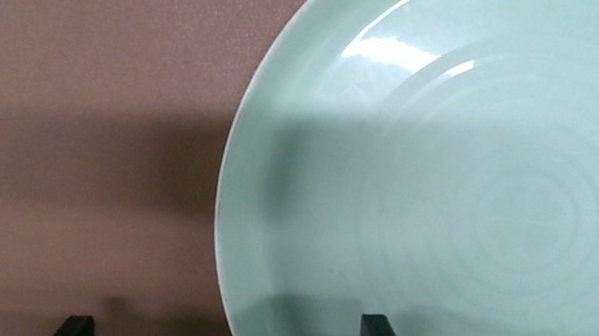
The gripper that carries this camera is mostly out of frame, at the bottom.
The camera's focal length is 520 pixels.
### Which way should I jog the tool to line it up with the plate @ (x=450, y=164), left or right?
Hmm, right.

